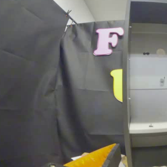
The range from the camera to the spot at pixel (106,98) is 105.8cm.
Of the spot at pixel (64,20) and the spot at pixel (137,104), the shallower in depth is the spot at pixel (137,104).
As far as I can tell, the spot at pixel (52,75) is 119.8cm from the camera.
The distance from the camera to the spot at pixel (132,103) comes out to 68.5cm.
